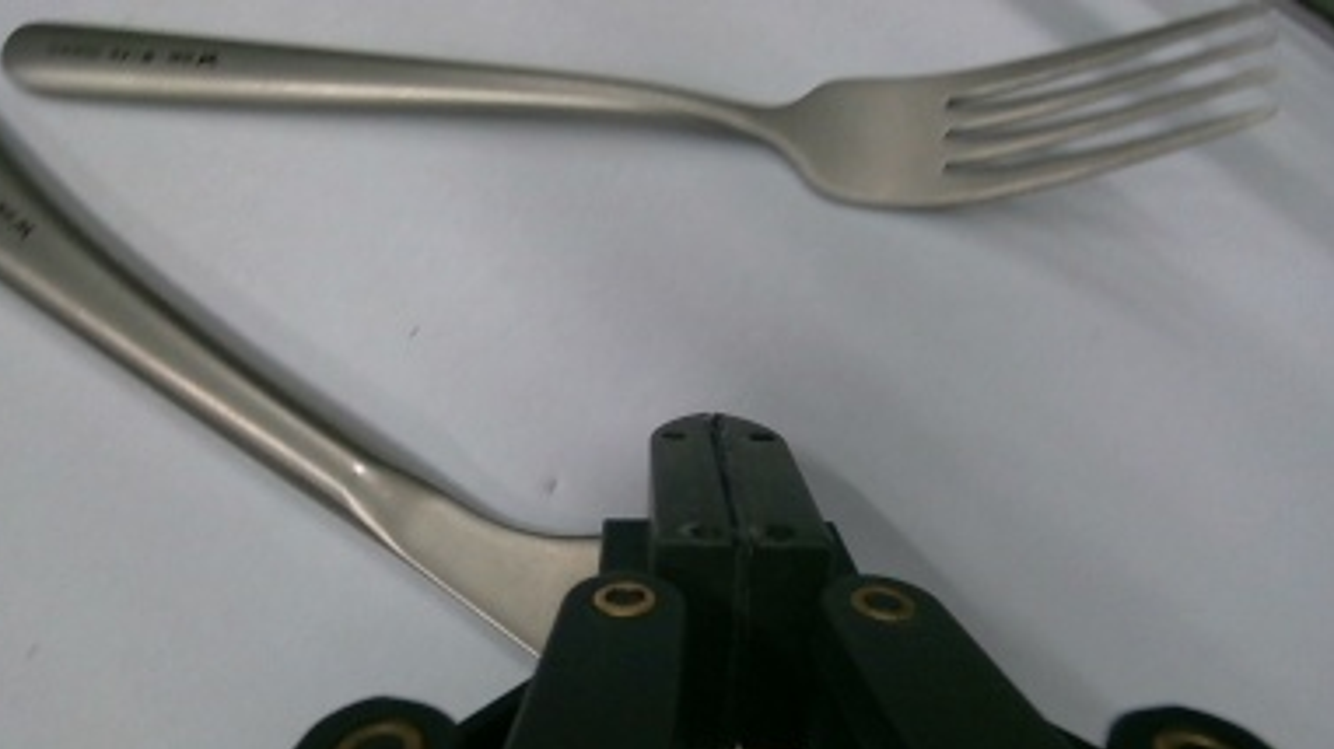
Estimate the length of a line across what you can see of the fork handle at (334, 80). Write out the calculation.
Actual size ≈ 12.4 cm
Edge pixels: (4, 55), (744, 112)
Apparent size = √((744 − 4)² + (112 − 55)²) = 742 px
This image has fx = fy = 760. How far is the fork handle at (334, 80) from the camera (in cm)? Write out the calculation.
Distance = focal length × actual size / apparent size = 760 × 12.4 / 742 = 12.7 cm
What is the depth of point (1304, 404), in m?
0.11
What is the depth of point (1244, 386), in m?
0.11
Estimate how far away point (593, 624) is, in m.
0.07
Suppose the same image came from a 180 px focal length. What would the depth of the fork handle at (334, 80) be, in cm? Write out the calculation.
Distance = focal length × actual size / apparent size = 180 × 12.4 / 742 = 3.0 cm
